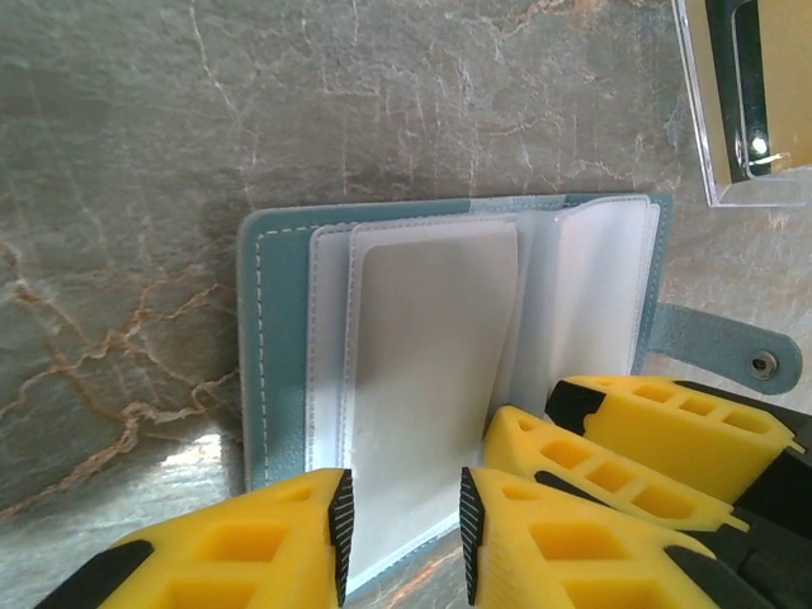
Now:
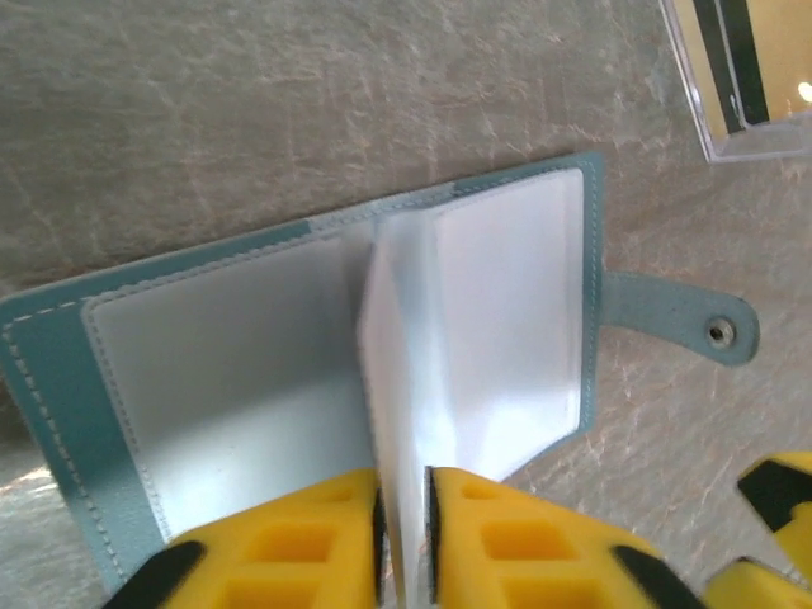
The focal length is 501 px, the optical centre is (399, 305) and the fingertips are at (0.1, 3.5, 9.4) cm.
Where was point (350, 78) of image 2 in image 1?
[406, 98]
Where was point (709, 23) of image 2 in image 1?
[725, 77]
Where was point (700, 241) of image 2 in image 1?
[697, 282]
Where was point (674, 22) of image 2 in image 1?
[692, 73]
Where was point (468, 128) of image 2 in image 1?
[507, 158]
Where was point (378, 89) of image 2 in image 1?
[431, 111]
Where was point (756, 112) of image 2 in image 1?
[760, 164]
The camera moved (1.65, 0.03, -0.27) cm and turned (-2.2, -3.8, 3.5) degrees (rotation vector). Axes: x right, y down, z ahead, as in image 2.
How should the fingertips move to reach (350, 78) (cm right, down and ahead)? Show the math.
Same point in image 1: (406, 98)
Lens distortion: small
Corrected for the turn = (406, 98) rotated by (2.2, 3.8, -3.5) degrees = (426, 74)
Shift in x = 426 - 350 = 76 px
Pixels from centre = 426 - 399 = 27 px
Depth = (focal length × move right - pixels from centre × move ahead) / shift = (501 × 1.65 - 27 × (-0.27)) / 76 = (826.65 - (-7.29)) / 76 = 833.94 / 76 = 11.0 cm
Right of the camera = (x - centre x) × depth / focal length = (350 - 399) × 11.0 / 501 = -1.1 cm
Down from the camera = (y - centre y) × depth / focal length = (78 - 305) × 11.0 / 501 = -5.0 cm
From the fingertips = (right, down, depth) - fingertips = (-1.1, -5.0, 11.0) - (0.1, 3.5, 9.4) = (-1.2, -8.5, 1.6) cm
Would the fingertips close on that exact spot? no
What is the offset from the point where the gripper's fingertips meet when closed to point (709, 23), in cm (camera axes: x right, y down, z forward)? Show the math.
Same point in image 1: (725, 77)
Lens distortion: small
Corrected for the turn = (725, 77) rotated by (2.2, 3.8, -3.5) degrees = (765, 20)
Shift in x = 765 - 709 = 56 px
Pixels from centre = 765 - 399 = 366 px
Depth = (focal length × move right - pixels from centre × move ahead) / shift = (501 × 1.65 - 366 × (-0.27)) / 56 = (826.65 - (-98.82)) / 56 = 925.47 / 56 = 16.5 cm
Right of the camera = (x - centre x) × depth / focal length = (709 - 399) × 16.5 / 501 = 10.2 cm
Down from the camera = (y - centre y) × depth / focal length = (23 - 305) × 16.5 / 501 = -9.3 cm
From the fingertips = (right, down, depth) - fingertips = (10.2, -9.3, 16.5) - (0.1, 3.5, 9.4) = (10.1, -12.8, 7.1) cm
Would the fingertips close on that exact spot? no
